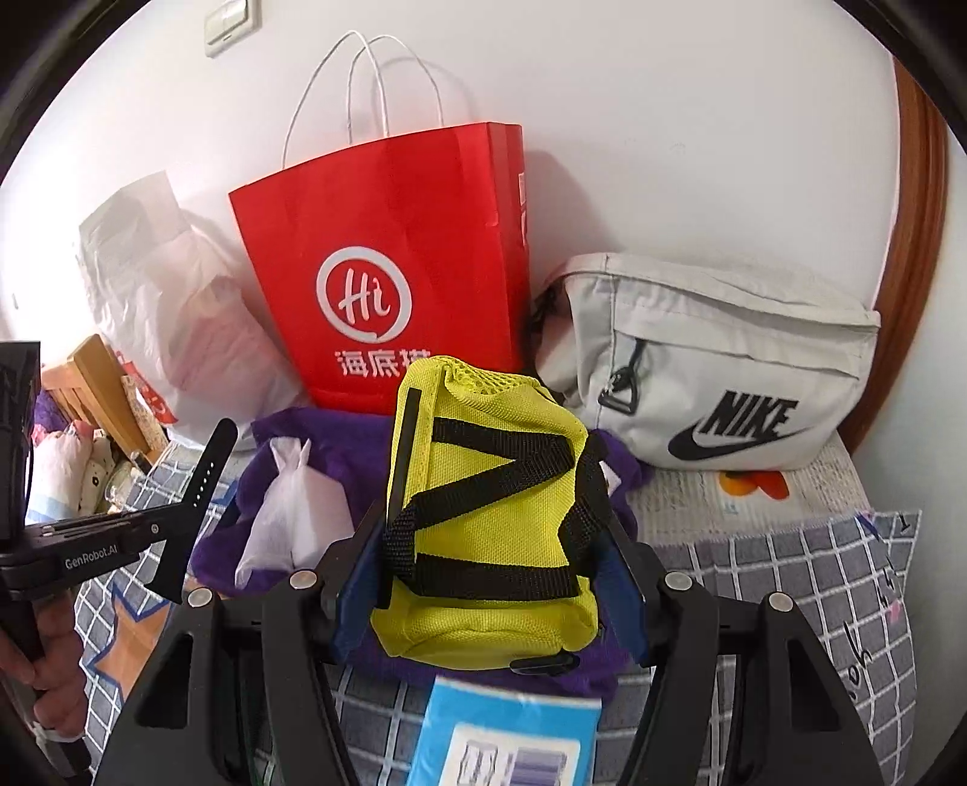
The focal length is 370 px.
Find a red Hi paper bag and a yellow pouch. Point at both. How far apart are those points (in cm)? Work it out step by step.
Red Hi paper bag: pixel (387, 252), depth ~ 24.2 cm
Yellow pouch: pixel (488, 533), depth ~ 10.1 cm
Difference in the image plane ~ 16.5 cm
Depth difference = 24.2 - 10.1 = 14.1 cm
Distance = sqrt(difference in the image plane**2 + depth difference**2) = sqrt(16.5**2 + 14.1**2) = 21.7 cm
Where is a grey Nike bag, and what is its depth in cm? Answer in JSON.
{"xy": [710, 367], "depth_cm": 24.8}
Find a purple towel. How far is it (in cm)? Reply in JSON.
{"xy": [350, 446], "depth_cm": 35.0}
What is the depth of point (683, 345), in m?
0.250
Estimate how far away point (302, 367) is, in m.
0.343
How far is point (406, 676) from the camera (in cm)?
17.8
